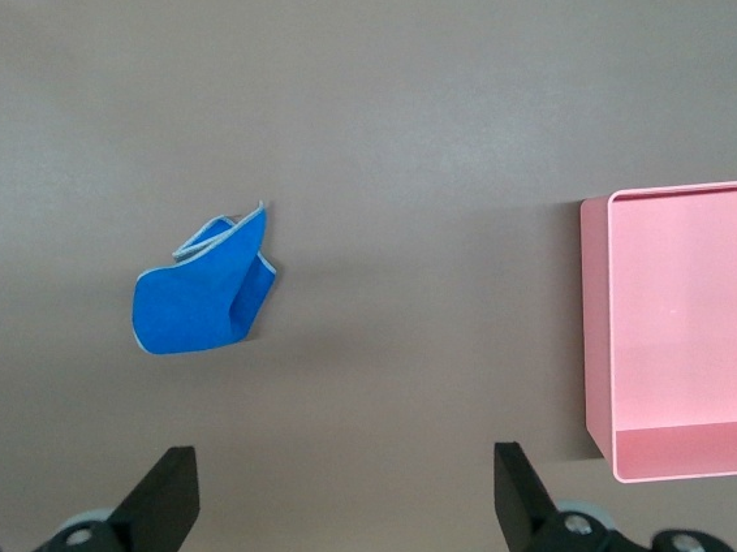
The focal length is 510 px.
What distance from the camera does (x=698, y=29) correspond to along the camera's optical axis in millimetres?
567

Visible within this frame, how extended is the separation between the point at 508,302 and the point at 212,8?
50.0 cm

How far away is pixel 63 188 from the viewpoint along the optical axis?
2.057 feet

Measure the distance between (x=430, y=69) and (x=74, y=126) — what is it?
43.6 cm

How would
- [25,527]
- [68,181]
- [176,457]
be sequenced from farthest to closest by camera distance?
[25,527] > [68,181] > [176,457]

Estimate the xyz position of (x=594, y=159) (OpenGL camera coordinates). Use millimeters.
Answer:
(272, 140, -595)

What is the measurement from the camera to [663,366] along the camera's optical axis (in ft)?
2.057

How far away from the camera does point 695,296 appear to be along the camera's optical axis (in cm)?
61.3

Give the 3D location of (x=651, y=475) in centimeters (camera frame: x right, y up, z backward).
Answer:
(31.2, -22.0, -54.5)

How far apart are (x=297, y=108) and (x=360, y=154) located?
3.61 inches

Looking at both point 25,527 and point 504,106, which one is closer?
point 504,106

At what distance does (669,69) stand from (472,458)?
1.763 ft

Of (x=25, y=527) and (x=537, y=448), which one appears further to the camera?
(x=25, y=527)

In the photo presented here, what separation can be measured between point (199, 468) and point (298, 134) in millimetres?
454

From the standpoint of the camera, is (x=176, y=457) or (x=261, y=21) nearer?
(x=176, y=457)

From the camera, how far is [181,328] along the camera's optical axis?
62.7cm

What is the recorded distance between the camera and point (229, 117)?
605mm

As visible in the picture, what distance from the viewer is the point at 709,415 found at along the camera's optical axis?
0.635 metres

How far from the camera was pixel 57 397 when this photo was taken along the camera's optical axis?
67.0 cm

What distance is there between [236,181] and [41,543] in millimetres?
567

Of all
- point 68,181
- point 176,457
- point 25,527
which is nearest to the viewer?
point 176,457

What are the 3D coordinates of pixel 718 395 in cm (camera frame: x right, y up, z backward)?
(44.8, -15.3, -63.1)

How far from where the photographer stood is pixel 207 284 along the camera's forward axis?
1.988ft
